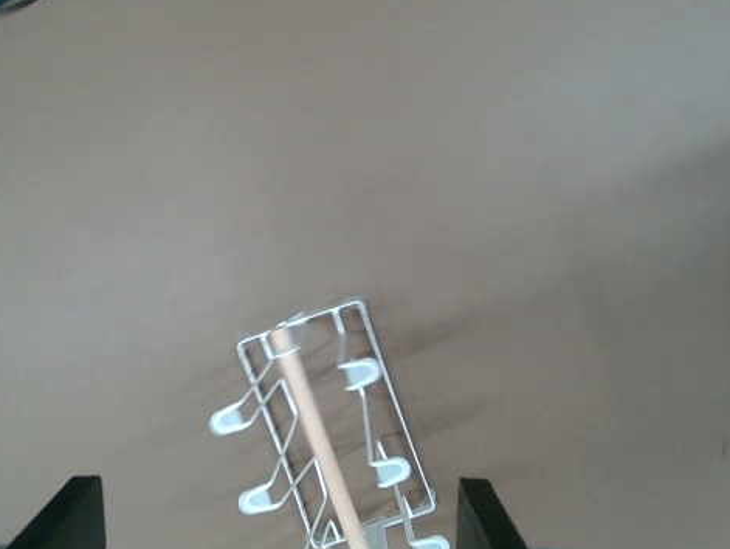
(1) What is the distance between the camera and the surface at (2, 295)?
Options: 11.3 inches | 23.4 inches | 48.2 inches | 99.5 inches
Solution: 23.4 inches
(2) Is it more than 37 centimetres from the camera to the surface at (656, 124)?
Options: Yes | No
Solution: Yes
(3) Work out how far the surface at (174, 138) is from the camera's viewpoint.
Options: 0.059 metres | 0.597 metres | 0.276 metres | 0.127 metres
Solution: 0.597 metres
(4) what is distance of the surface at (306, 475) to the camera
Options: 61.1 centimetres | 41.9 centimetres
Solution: 61.1 centimetres
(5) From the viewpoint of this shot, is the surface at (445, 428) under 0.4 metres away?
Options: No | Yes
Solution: No
